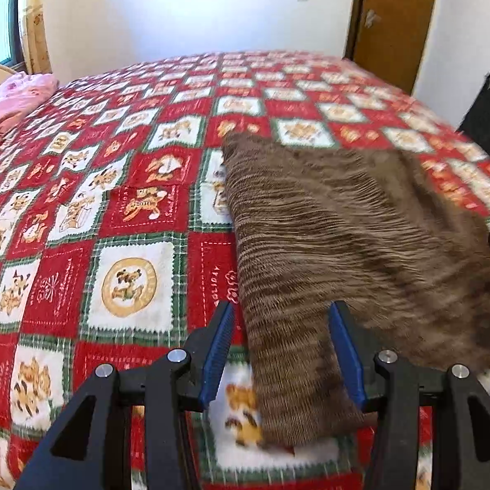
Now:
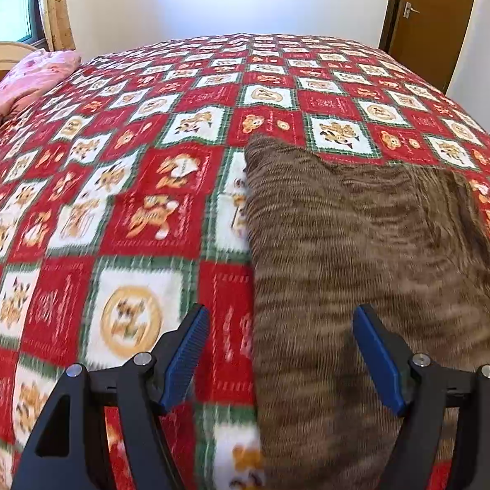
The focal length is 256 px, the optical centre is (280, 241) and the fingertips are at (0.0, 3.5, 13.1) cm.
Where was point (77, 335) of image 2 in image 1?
[79, 304]
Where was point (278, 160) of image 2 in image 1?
[250, 146]
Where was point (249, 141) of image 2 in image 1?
[224, 139]
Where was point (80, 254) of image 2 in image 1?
[80, 239]
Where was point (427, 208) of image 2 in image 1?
[379, 178]
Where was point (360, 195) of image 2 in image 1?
[320, 171]
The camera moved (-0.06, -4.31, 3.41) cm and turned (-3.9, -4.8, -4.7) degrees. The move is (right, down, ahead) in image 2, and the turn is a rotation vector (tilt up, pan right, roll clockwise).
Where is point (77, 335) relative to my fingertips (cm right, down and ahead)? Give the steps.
Same point in image 1: (79, 304)
Lens distortion: too large to triangulate
Depth by eye ≈ 13.7 cm
Right of the camera ≈ -15.2 cm
Down from the camera ≈ 7.1 cm
Offset = (right, down, depth) − fingertips = (-15.2, 7.1, 13.7) − (0.0, 3.5, 13.1) = (-15.2, 3.6, 0.6) cm
Would the fingertips close on that exact spot? no
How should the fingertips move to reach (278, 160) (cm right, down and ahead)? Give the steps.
Same point in image 1: (250, 146)
Lens distortion: too large to triangulate
Depth by eye ≈ 18.7 cm
Right of the camera ≈ -0.1 cm
Down from the camera ≈ -6.2 cm
Offset = (right, down, depth) − fingertips = (-0.1, -6.2, 18.7) − (0.0, 3.5, 13.1) = (-0.1, -9.7, 5.6) cm
Would the fingertips close on that exact spot? no
